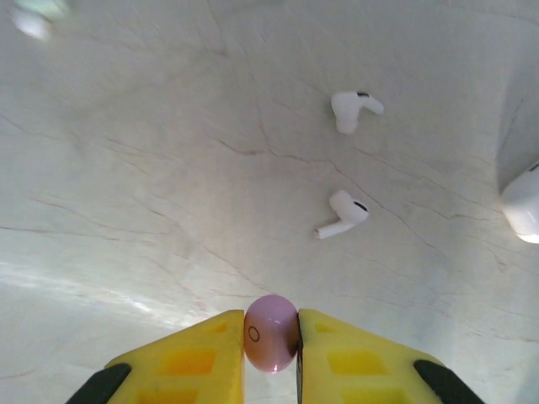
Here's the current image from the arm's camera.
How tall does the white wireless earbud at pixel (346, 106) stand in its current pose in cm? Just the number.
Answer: 1.5
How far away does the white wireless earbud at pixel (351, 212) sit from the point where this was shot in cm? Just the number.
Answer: 18.4
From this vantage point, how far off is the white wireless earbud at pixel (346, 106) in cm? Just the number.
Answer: 17.7
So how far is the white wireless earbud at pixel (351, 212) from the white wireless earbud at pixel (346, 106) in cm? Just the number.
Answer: 5.8
